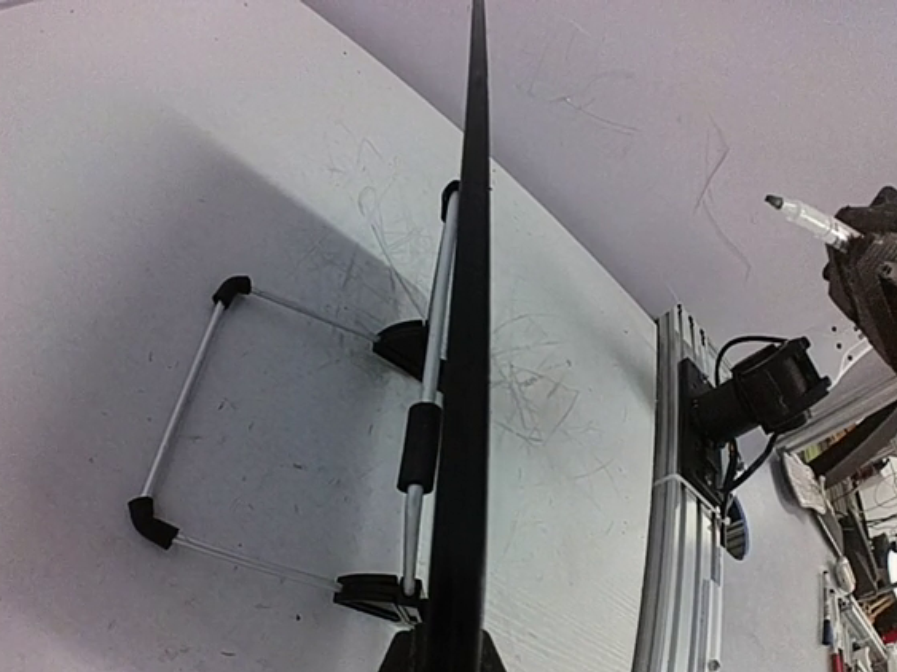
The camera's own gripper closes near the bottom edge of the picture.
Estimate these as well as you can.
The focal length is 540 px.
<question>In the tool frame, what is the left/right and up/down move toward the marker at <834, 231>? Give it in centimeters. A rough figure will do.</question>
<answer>right by 14 centimeters / up by 7 centimeters</answer>
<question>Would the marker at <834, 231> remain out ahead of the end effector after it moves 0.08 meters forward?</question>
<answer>yep</answer>
